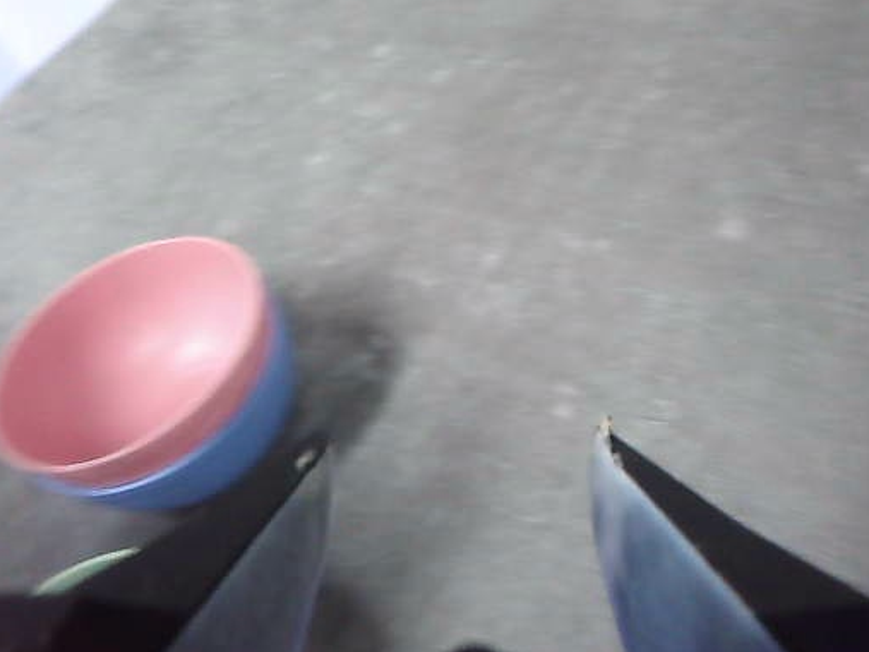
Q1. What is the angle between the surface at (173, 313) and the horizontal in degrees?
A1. 71

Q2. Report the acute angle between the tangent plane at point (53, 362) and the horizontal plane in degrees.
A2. 77

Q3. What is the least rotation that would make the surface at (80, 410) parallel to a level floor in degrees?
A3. 64

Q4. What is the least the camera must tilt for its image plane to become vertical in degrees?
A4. 49

